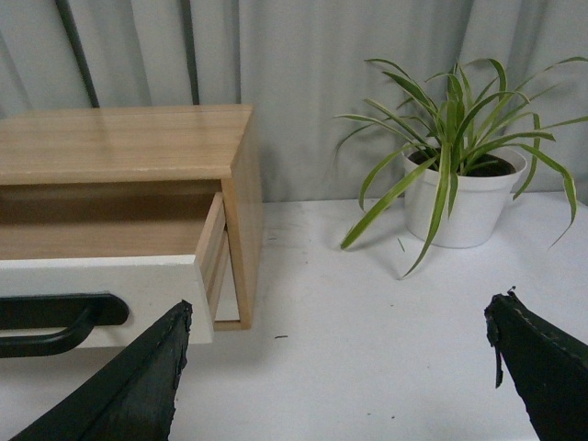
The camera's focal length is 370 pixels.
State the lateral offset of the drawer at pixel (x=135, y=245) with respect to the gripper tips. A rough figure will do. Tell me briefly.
Roughly 17 centimetres to the left.

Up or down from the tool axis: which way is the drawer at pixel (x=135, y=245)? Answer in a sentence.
Go down.

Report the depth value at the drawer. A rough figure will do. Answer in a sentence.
I'd estimate 37 centimetres.

